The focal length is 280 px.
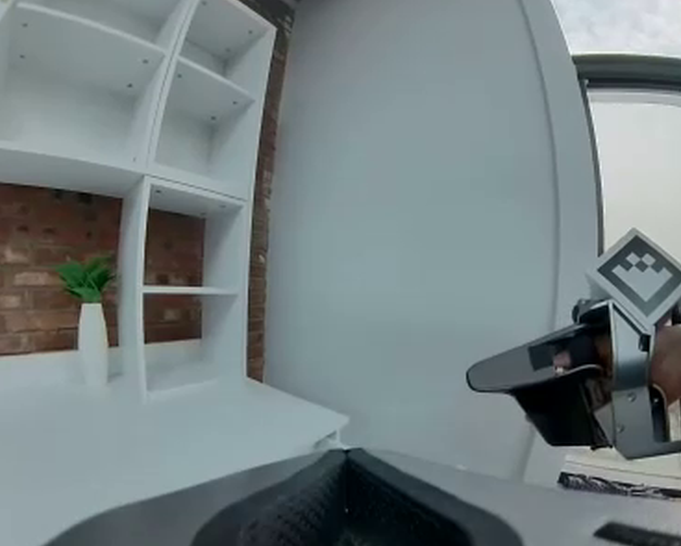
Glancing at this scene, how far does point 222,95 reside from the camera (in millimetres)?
772

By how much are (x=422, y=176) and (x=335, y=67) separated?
27.49 inches

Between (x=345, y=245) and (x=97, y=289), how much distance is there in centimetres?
76.0

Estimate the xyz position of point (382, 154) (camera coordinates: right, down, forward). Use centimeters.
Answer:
(14.1, -40.8, 94.1)

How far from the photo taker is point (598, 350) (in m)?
0.155

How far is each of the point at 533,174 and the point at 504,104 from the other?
0.240 metres

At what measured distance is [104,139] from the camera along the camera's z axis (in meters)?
0.645

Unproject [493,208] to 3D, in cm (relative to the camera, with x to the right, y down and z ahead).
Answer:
(41.9, -18.8, 72.5)

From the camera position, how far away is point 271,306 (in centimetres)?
120.3

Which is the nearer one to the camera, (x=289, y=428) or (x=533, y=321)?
(x=289, y=428)

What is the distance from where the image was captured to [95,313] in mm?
569

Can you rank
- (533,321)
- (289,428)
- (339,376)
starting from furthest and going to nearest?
(339,376) → (533,321) → (289,428)

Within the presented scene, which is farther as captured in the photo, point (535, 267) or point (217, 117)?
point (217, 117)

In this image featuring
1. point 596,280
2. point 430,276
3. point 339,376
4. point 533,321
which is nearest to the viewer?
point 596,280

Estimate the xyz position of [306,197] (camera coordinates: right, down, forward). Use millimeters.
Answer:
(-137, -310, 1132)

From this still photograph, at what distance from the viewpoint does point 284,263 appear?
3.852 feet

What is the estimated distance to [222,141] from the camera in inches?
35.08

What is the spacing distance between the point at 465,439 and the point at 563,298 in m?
0.478

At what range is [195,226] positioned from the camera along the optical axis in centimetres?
95.7

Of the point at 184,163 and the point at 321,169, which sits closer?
the point at 184,163

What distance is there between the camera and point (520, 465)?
0.585 meters

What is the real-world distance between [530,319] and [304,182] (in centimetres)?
94.7

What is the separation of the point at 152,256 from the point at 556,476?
4.517 feet
